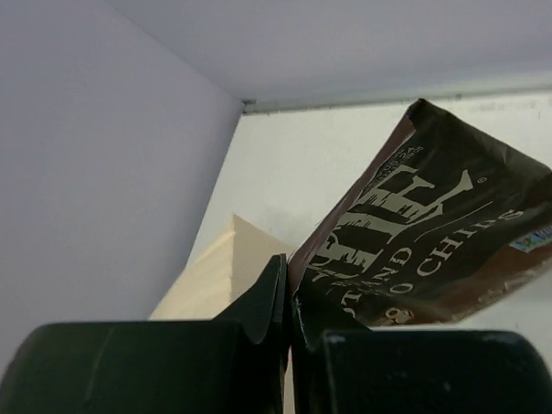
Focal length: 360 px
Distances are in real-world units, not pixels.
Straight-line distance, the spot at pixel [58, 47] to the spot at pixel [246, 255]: 46 cm.
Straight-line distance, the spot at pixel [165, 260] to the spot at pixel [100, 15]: 46 cm.
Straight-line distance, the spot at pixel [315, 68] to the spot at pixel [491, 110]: 27 cm.
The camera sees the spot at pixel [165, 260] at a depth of 75 cm.
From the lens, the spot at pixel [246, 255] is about 42 cm away.
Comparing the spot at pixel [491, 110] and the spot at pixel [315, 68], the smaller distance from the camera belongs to the spot at pixel [491, 110].
